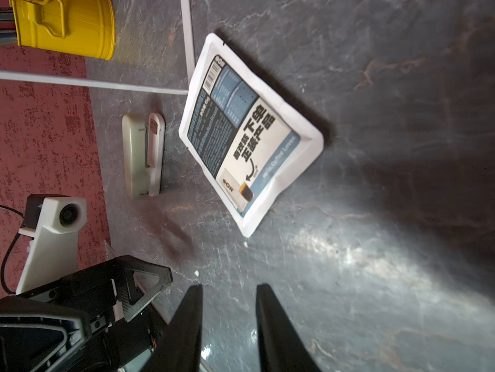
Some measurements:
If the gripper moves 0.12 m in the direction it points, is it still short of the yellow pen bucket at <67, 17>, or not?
yes
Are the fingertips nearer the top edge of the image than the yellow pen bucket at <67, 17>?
no
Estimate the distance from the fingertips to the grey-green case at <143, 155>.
0.203 m
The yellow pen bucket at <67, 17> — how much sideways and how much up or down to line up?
left by 0.216 m / up by 0.133 m
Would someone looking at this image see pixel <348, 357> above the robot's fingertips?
no
